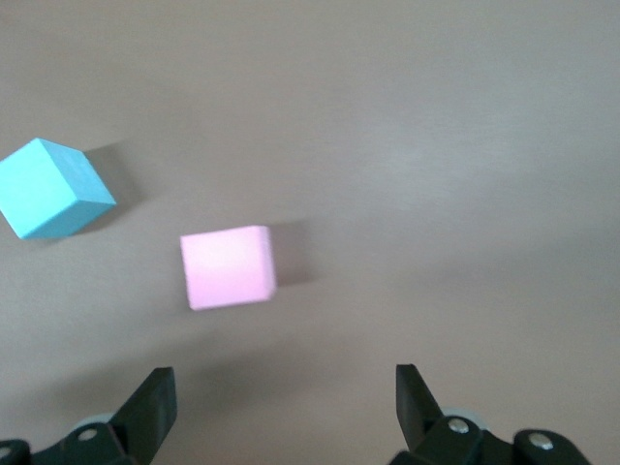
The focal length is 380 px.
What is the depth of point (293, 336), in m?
0.355
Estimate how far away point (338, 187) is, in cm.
35.4
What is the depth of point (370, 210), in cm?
35.3
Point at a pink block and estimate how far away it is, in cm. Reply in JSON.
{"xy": [229, 263], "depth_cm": 29.4}
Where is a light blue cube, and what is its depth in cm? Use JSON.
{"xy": [52, 191], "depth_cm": 29.6}
